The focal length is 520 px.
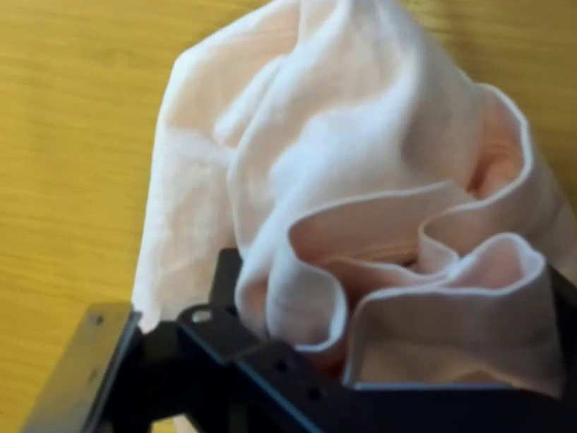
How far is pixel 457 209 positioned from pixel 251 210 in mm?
55

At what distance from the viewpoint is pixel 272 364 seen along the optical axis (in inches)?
3.68

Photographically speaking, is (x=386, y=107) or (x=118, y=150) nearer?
(x=386, y=107)

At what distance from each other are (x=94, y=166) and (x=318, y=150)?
96 mm

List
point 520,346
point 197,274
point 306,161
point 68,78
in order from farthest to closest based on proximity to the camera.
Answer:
point 68,78
point 197,274
point 306,161
point 520,346

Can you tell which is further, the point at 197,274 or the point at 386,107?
the point at 197,274

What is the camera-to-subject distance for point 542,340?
4.53 inches

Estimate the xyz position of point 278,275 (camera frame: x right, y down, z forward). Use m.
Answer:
(-0.002, 0.014, 0.120)

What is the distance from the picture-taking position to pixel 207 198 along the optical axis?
15.6 centimetres

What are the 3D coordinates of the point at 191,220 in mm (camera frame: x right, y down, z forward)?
(-29, 1, 157)

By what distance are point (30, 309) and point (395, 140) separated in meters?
0.159

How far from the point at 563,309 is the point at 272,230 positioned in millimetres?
71

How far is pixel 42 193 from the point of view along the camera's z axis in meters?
0.195

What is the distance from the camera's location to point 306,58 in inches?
5.56

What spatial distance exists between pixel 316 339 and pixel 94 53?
13.0cm

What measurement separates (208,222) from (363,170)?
5.2 cm

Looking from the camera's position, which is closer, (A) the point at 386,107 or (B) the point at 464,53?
(A) the point at 386,107

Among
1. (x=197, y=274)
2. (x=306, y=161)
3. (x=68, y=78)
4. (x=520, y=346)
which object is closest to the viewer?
(x=520, y=346)

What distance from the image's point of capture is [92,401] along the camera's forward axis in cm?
8.8

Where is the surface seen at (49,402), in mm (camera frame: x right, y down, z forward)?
(-41, 32, 89)

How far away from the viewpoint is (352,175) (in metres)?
0.131

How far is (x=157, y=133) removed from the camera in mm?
164

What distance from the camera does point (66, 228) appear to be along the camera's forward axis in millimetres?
197
